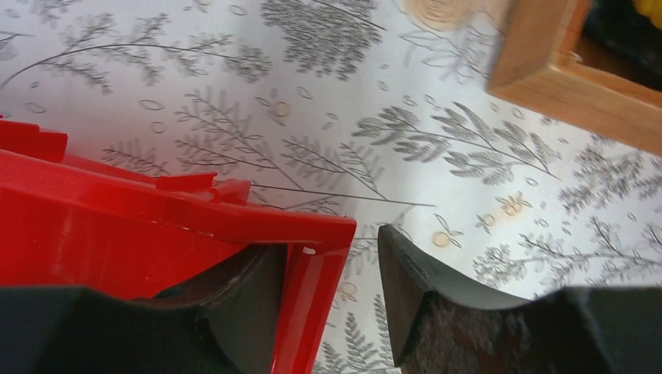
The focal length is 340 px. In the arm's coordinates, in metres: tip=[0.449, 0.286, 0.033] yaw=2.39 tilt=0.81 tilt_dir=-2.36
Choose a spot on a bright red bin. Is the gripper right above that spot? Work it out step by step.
Bright red bin: at (113, 230)
Going straight down, the gripper lands at: (332, 232)
Offset right in the picture ≈ -0.109 m
Offset up in the picture ≈ -0.002 m
Picture right, in the arm's axes = (cos(yaw), sin(yaw)) = (cos(2.39), sin(2.39)) = (-0.731, 0.683)
Picture up, in the arm's axes = (-sin(yaw), cos(yaw)) = (-0.683, -0.731)
Move = offset right × picture right + offset up × picture up = -0.109 × (-0.731, 0.683) + (-0.002) × (-0.683, -0.731) = (0.081, -0.073) m
Target = tip + move = (0.449, 0.286) + (0.081, -0.073) = (0.530, 0.213) m
Distance to move = √(0.081² + (-0.073)²) = 0.109 m
Lined up (within 0.02 m)? 0.109 ≥ 0.02, so no
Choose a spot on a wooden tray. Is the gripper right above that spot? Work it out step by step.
Wooden tray: at (541, 79)
Going straight down, the gripper lands at: (332, 232)
Offset right in the picture ≈ 0.085 m
Offset up in the picture ≈ 0.064 m
Picture right, in the arm's axes = (cos(yaw), sin(yaw)) = (cos(2.39), sin(2.39)) = (-0.731, 0.683)
Picture up, in the arm's axes = (-sin(yaw), cos(yaw)) = (-0.683, -0.731)
Move = offset right × picture right + offset up × picture up = 0.085 × (-0.731, 0.683) + 0.064 × (-0.683, -0.731) = (-0.106, 0.011) m
Target = tip + move = (0.449, 0.286) + (-0.106, 0.011) = (0.343, 0.297) m
Distance to move = √((-0.106)² + 0.011²) = 0.107 m
Lined up (within 0.02 m)? 0.107 ≥ 0.02, so no
